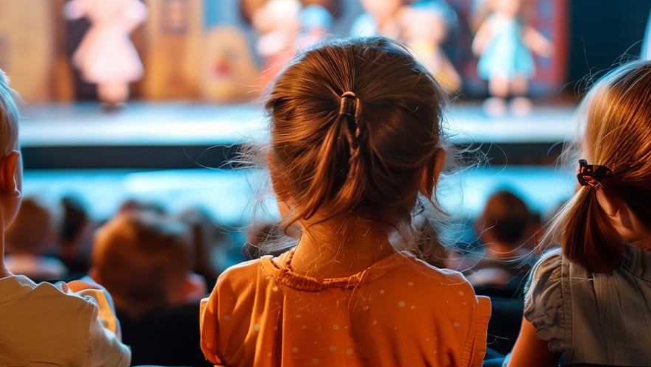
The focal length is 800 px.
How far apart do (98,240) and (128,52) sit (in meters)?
3.53

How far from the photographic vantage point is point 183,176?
501 centimetres

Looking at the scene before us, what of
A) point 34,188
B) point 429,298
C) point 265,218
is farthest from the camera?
point 34,188

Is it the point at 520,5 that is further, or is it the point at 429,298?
the point at 520,5

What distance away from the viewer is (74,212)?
303 centimetres

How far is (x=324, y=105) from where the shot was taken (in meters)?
1.05

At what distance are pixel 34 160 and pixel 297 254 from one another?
432 cm

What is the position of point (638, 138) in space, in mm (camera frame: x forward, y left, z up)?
(1069, -414, 60)

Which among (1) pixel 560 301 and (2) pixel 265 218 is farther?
(2) pixel 265 218

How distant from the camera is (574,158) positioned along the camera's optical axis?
4.09ft

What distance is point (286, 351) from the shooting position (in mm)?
1058

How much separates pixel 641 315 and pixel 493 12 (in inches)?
166

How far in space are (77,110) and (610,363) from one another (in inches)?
183

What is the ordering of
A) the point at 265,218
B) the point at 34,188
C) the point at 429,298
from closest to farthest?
1. the point at 429,298
2. the point at 265,218
3. the point at 34,188

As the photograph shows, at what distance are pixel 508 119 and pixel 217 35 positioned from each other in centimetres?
195

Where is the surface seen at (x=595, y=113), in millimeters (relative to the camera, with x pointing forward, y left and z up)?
(1141, -383, 99)

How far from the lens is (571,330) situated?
1.10 metres

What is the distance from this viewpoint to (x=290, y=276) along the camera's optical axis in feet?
3.51

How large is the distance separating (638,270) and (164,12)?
177 inches

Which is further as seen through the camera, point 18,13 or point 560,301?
point 18,13

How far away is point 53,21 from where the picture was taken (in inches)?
204

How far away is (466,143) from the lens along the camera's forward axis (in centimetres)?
464

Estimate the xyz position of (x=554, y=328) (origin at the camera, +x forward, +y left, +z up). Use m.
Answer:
(1.10, -0.31, -0.20)
